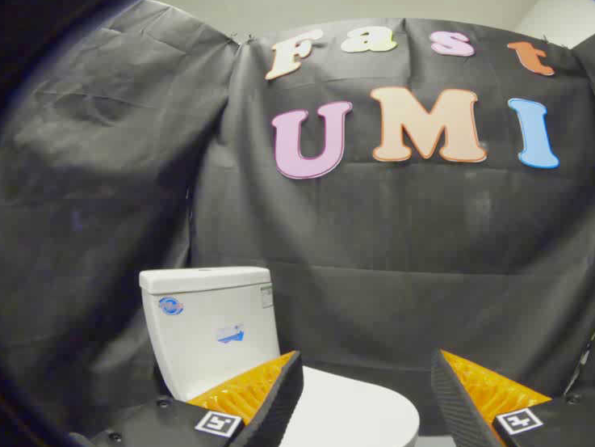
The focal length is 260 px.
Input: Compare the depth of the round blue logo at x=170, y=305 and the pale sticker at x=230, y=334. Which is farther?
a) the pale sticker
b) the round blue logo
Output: a
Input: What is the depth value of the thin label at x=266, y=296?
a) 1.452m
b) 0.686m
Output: b
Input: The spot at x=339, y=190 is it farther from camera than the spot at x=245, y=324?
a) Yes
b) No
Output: a
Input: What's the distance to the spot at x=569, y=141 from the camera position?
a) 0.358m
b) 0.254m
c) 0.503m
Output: c
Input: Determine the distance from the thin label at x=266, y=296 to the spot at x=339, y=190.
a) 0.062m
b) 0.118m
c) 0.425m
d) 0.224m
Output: c
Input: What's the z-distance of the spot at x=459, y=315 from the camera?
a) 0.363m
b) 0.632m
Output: b
